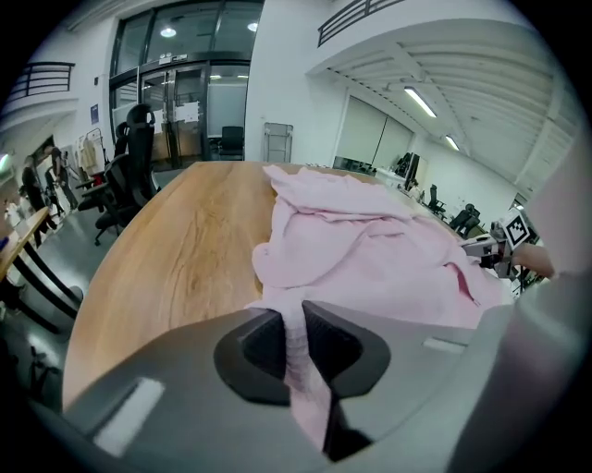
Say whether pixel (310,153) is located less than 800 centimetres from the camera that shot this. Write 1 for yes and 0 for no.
1
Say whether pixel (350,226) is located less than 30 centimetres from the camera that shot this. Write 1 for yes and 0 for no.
1
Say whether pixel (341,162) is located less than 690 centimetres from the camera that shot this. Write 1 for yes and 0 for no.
1
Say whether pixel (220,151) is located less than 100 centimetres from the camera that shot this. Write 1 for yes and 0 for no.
0
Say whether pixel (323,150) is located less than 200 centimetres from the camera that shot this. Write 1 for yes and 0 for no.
0
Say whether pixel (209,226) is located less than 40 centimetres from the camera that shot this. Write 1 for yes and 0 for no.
1
